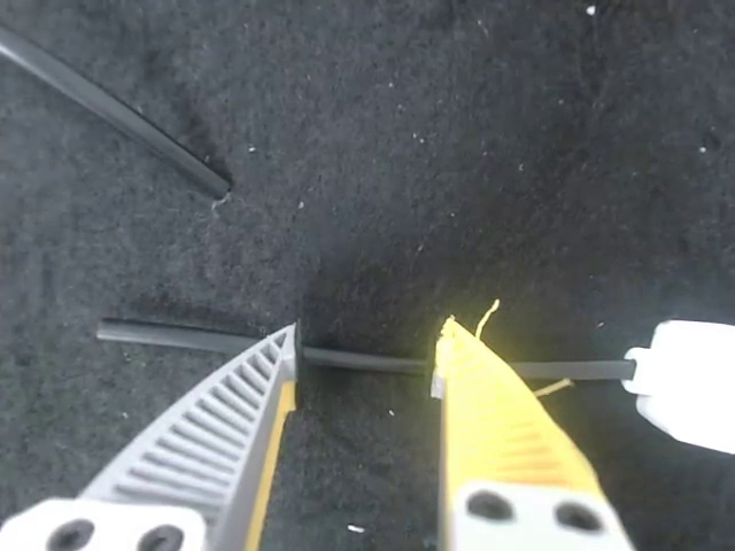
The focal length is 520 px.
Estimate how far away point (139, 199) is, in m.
0.129
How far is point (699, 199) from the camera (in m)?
0.144
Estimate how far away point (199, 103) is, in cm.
12.9
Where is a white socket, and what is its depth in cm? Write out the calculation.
Pixel: (689, 385)
Edge pixels: (678, 320), (678, 440)
Span in the image = 440 - 320 = 120 px
Real span ≈ 3.0 cm
Distance = focal length · real span / span in the image = 520 · 3.0 / 120 = 13.0 cm
